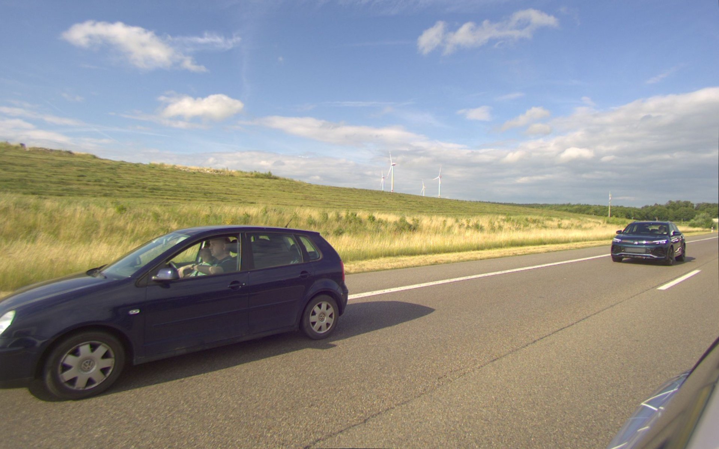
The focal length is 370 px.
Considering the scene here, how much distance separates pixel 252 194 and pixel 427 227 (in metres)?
24.2

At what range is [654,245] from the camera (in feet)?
44.6

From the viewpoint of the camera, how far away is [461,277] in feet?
33.5

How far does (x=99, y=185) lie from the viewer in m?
36.8

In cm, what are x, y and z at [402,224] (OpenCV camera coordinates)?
(442, 40, 3456)

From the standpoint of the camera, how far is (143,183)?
41.7m

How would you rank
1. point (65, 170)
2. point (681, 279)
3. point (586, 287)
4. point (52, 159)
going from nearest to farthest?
point (586, 287)
point (681, 279)
point (65, 170)
point (52, 159)

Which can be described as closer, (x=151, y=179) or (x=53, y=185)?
(x=53, y=185)

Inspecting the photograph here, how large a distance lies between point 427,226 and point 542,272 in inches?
924

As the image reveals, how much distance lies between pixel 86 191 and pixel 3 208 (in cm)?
1334

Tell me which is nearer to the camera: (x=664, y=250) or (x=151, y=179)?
(x=664, y=250)

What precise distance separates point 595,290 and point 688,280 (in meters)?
3.76

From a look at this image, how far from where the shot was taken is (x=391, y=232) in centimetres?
3296

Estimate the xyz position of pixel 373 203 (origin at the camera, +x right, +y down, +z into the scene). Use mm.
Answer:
(3150, -2642, 60681)

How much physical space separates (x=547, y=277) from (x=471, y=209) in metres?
68.6

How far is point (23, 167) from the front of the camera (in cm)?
4059

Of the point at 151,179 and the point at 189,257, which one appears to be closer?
the point at 189,257

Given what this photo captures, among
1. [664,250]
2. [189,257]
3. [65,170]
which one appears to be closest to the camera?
[189,257]

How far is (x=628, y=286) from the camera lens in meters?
8.97

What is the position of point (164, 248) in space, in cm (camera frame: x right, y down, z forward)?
(-237, 34, 465)

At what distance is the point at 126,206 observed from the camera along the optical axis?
2708 cm

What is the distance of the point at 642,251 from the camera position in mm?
14038

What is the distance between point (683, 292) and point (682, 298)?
34.5 inches
